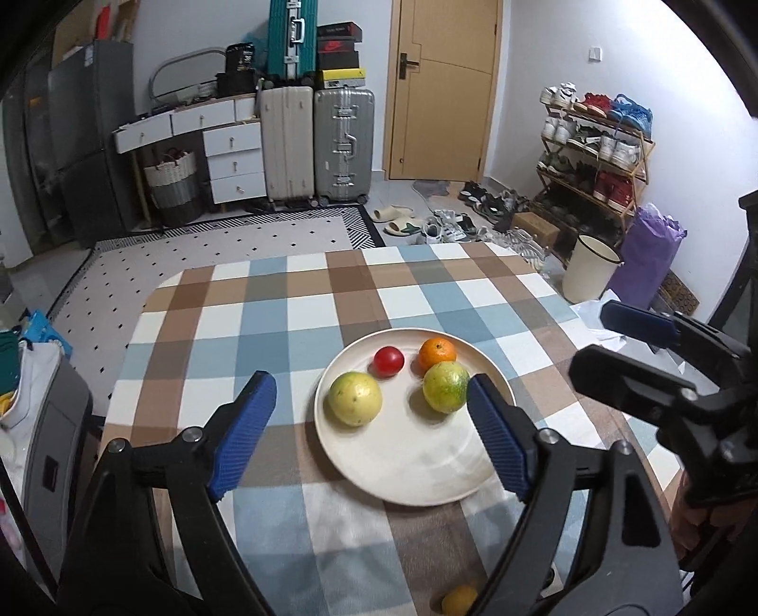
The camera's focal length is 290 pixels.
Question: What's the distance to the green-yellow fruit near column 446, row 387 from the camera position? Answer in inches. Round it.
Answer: It's 12 inches away.

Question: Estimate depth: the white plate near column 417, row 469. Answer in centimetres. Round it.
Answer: Depth: 27 centimetres.

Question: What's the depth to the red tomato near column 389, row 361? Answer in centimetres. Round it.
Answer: Close to 35 centimetres.

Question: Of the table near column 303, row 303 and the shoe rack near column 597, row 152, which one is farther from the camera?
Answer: The more distant is the shoe rack.

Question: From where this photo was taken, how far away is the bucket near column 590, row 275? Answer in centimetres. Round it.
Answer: About 123 centimetres.

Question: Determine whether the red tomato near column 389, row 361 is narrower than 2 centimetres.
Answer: No.

